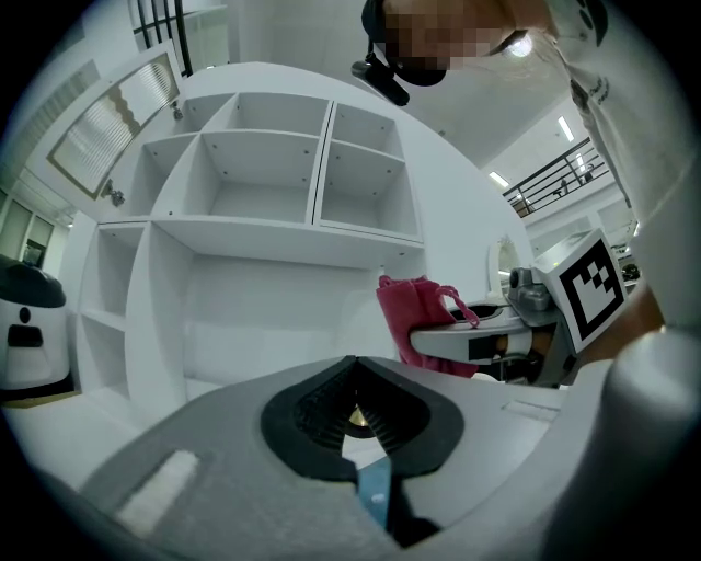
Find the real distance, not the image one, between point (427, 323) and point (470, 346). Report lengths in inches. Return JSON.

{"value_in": 1.7}

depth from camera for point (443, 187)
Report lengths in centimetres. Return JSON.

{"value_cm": 88.5}

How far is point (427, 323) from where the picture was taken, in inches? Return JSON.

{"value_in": 5.6}

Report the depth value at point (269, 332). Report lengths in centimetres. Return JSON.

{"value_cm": 48.4}

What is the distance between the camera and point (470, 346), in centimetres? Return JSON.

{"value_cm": 10.5}

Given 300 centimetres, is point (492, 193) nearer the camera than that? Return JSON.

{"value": true}

